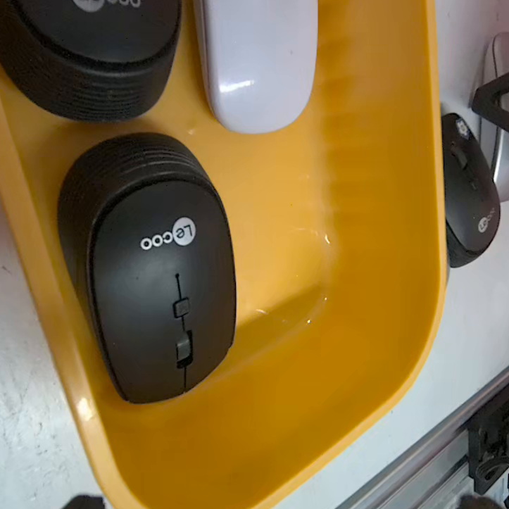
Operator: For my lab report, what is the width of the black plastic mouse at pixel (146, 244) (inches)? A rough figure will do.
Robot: 2 inches
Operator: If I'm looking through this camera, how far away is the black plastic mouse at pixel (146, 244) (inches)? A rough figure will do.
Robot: 6 inches
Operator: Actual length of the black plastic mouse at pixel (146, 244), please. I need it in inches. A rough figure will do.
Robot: 4 inches
